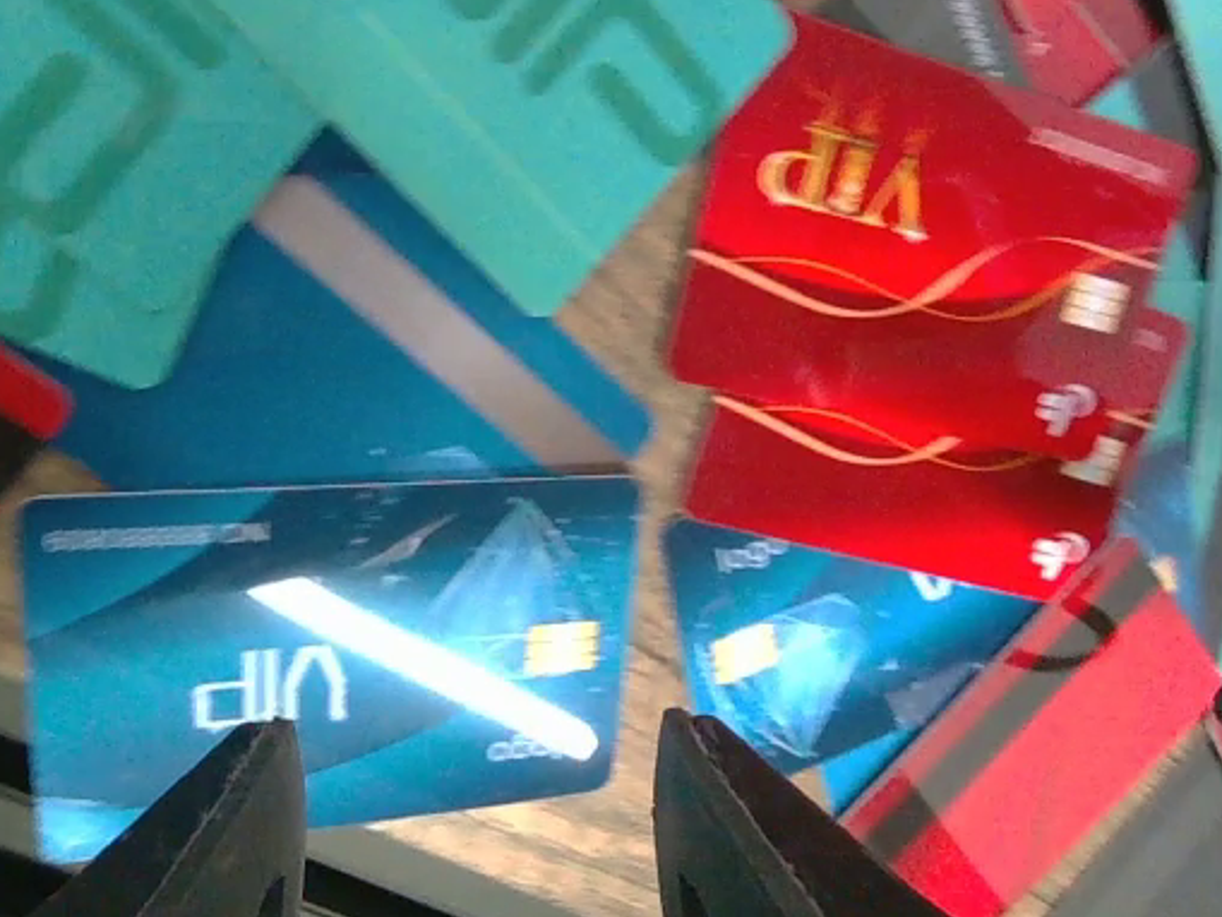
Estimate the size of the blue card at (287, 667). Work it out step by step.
Real size ≈ 8.5 cm
Endpoints: (29, 680), (623, 651)
Size in pixels = √((623 - 29)² + (680 - 651)²) = 595 px
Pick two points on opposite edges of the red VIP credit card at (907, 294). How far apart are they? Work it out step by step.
Real size ≈ 5.5 cm
Endpoints: (863, 424), (983, 79)
Size in pixels = √((983 - 863)² + (424 - 79)²) = 365 px
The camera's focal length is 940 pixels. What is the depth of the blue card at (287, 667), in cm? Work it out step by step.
Depth = focal length · real size / size in pixels = 940 · 8.5 / 595 = 13.4 cm
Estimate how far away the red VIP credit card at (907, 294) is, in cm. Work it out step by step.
Depth = focal length · real size / size in pixels = 940 · 5.5 / 365 = 14.2 cm
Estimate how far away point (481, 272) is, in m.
0.127
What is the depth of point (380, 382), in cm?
12.7
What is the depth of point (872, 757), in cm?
16.8
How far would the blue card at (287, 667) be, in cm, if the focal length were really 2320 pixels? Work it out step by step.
Depth = focal length · real size / size in pixels = 2320 · 8.5 / 595 = 33.1 cm
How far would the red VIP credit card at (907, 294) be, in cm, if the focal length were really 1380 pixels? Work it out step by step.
Depth = focal length · real size / size in pixels = 1380 · 5.5 / 365 = 20.8 cm
